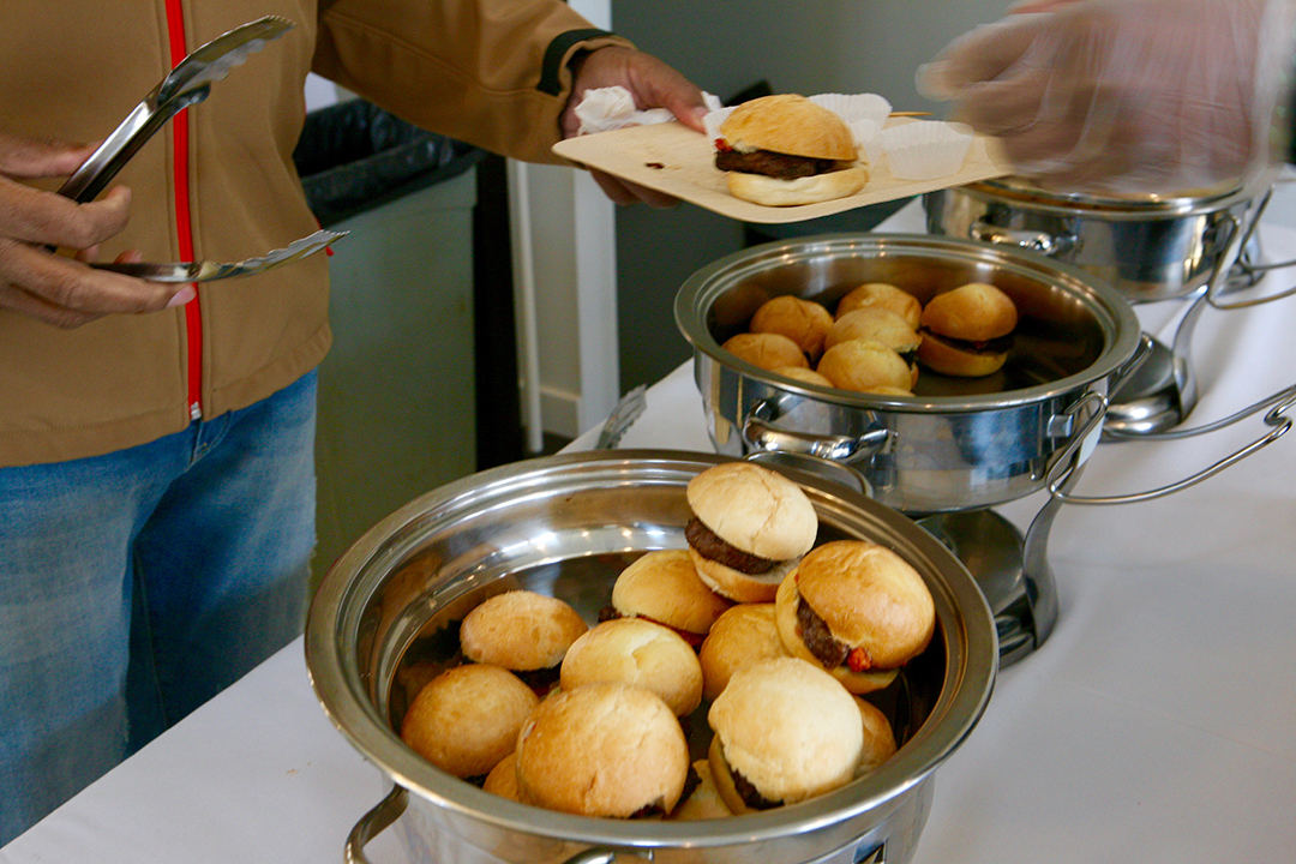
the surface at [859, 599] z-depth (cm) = 62
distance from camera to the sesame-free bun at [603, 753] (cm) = 55
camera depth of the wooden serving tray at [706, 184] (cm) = 88
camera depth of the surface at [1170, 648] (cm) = 81
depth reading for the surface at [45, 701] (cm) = 87
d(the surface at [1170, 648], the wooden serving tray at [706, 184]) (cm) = 39
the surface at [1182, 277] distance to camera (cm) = 104
